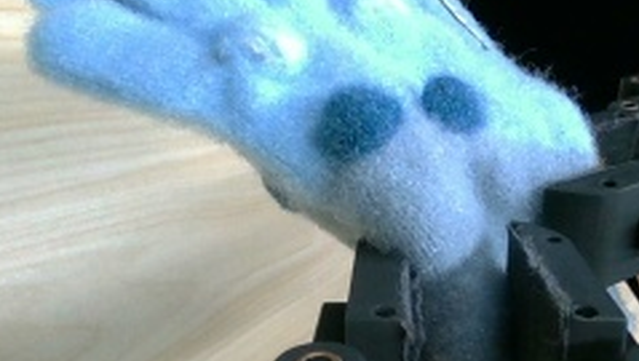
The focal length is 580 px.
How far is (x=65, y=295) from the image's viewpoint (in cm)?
21.0

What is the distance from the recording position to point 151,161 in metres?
0.262

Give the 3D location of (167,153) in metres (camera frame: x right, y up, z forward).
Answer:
(-0.065, 0.011, 0.270)

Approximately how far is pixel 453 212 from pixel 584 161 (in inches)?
1.49

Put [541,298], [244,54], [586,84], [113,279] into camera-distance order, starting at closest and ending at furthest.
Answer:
[541,298] < [244,54] < [113,279] < [586,84]

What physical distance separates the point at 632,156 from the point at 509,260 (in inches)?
3.29

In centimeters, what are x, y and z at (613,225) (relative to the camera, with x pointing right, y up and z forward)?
(5.5, -0.8, 10.1)

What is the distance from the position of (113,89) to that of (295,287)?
0.193 meters

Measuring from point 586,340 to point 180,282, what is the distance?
200mm

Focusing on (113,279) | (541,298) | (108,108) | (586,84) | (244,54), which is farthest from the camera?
(586,84)

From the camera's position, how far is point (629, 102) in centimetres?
15.3

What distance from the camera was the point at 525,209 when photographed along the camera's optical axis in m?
0.096

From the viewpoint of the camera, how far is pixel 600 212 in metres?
0.097

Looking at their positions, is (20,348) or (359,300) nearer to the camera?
(359,300)

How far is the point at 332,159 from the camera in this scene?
0.084m

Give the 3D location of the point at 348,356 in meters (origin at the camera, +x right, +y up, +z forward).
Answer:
(0.003, -0.019, 0.061)

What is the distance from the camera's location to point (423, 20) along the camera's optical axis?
103 millimetres

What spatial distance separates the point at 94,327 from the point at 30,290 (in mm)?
23

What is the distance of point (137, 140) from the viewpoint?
26.4cm

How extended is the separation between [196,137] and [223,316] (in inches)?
3.52

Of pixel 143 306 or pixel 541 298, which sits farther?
pixel 143 306

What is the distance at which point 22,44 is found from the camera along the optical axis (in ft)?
0.843

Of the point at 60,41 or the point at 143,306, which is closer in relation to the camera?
the point at 60,41
